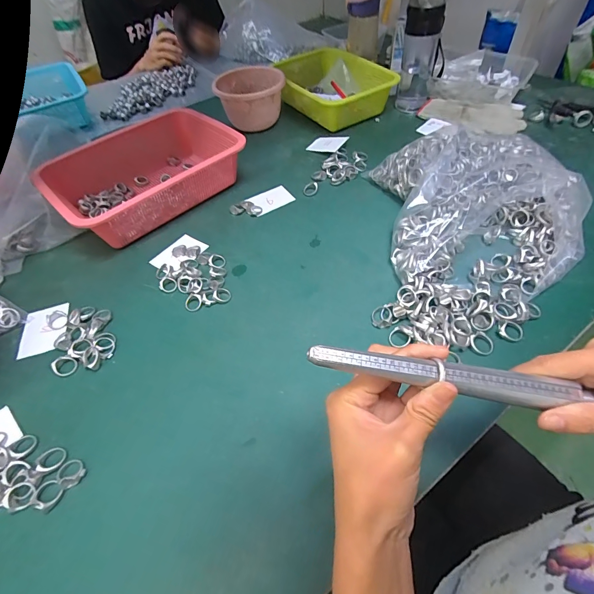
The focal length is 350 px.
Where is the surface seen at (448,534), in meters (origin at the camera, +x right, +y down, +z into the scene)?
(0.178, 0.279, 0.409)

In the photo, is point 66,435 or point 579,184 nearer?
point 66,435

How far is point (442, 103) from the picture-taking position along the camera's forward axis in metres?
0.74

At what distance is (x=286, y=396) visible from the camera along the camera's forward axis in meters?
0.37

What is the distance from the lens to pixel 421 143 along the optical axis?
0.54m

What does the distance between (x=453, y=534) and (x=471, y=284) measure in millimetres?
300

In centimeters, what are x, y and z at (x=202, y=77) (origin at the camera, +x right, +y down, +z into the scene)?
(-28.2, -65.7, 104.1)

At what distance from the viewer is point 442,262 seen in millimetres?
461

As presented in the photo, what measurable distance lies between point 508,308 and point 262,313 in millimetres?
296

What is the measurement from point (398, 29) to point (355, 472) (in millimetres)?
1021

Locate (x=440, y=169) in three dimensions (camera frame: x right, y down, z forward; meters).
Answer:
(0.209, -0.187, 0.509)

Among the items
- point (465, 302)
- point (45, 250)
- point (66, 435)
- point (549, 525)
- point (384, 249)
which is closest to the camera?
point (549, 525)

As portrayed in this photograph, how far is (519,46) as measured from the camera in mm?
855

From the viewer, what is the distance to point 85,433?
36.4cm

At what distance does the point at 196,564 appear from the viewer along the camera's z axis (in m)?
0.29

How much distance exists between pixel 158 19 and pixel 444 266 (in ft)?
4.19

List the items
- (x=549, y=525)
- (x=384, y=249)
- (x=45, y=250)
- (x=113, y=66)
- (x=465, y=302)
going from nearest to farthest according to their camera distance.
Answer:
(x=549, y=525)
(x=465, y=302)
(x=384, y=249)
(x=45, y=250)
(x=113, y=66)

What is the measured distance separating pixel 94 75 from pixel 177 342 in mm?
1519

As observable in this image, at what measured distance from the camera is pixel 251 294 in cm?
46.7

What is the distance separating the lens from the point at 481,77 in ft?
2.55

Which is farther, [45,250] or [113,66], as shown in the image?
[113,66]

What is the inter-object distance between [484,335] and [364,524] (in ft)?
0.91

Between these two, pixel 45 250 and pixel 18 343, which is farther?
pixel 45 250
